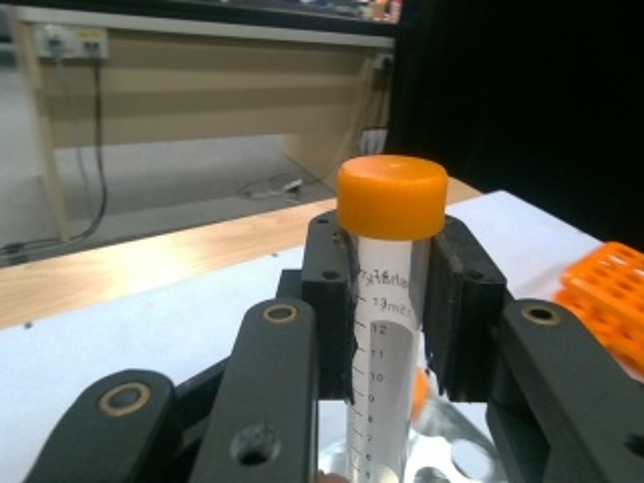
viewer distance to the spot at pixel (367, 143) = 74.5 inches
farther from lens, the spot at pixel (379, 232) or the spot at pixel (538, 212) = the spot at pixel (538, 212)
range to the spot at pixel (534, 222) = 22.1 inches
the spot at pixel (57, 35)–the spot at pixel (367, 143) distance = 45.8 inches
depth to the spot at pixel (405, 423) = 4.2 inches
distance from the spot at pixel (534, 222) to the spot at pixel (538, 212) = 1.5 inches
